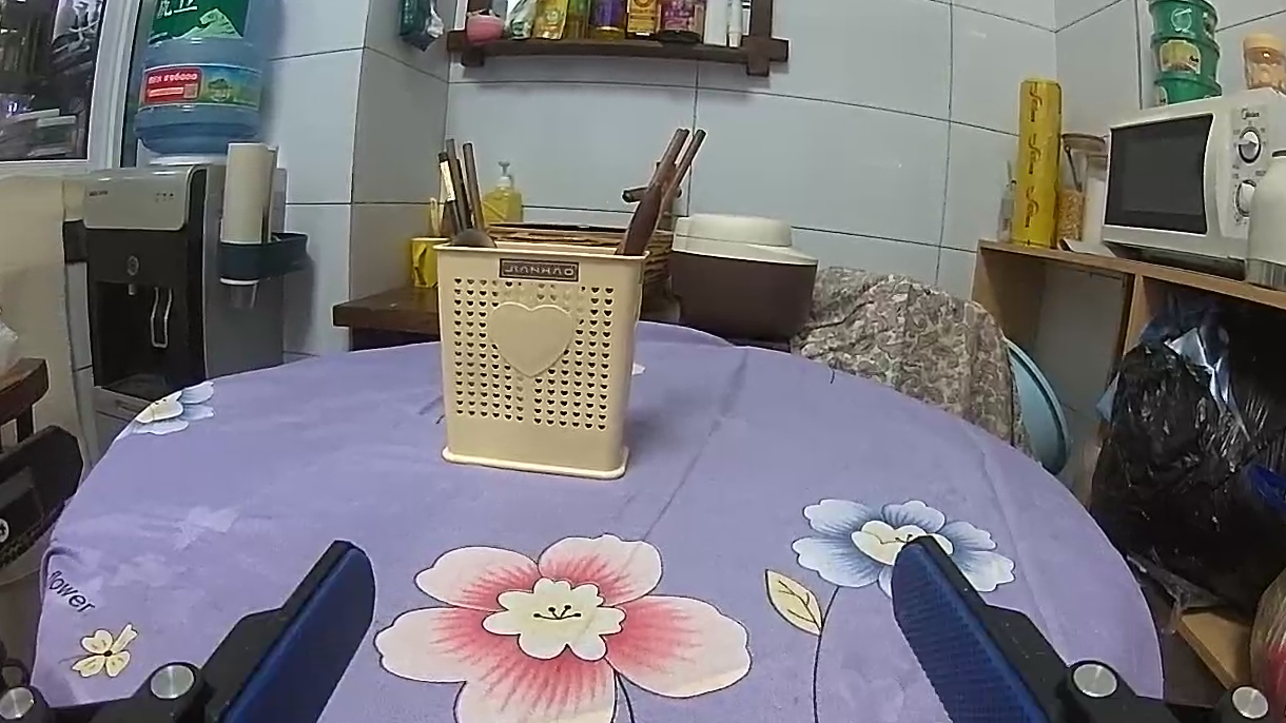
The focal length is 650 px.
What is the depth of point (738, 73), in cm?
134.0
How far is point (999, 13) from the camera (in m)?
1.22
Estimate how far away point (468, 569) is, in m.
0.32
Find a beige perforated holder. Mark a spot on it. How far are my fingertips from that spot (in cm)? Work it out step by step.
Where the fingertips would meet: at (637, 537), depth ≈ 12.9 cm
Beige perforated holder: at (534, 327), depth ≈ 42.3 cm
Forward = object depth − fingertip depth = 42.3 − 12.9 = 29.4 cm
Right of the fingertips ≈ -6.5 cm
Down from the fingertips ≈ -5.7 cm
Straight-line distance = √(forward² + right² + down²) = √(29.4² + (-6.5)² + (-5.7)²) = 30.6 cm
